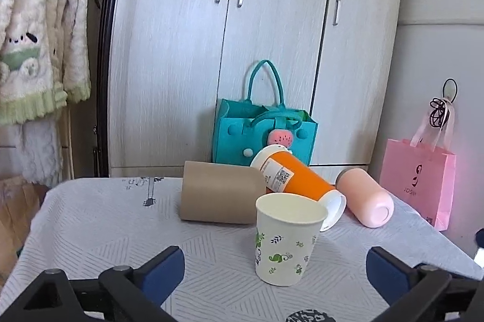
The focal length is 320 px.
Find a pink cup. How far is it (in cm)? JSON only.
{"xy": [372, 204], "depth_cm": 43.5}
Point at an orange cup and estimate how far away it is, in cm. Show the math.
Pixel: (285, 174)
Edge pixels: (258, 153), (339, 218)
Size in the image = sqrt((339 - 258)^2 + (218 - 153)^2) = 104 px
Real size: about 15.2 cm
Depth = focal length * real size / size in the image = 320 * 15.2 / 104 = 46.8 cm
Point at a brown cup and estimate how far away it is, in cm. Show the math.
Pixel: (217, 193)
Edge pixels: (220, 222), (226, 164)
Size in the image = sqrt((226 - 220)^2 + (222 - 164)^2) = 58 px
Real size: about 7.3 cm
Depth = focal length * real size / size in the image = 320 * 7.3 / 58 = 40.3 cm
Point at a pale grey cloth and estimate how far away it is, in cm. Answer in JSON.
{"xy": [91, 225], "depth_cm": 34.0}
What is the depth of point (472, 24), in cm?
79.0
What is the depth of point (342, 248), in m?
0.392
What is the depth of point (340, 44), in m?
1.066
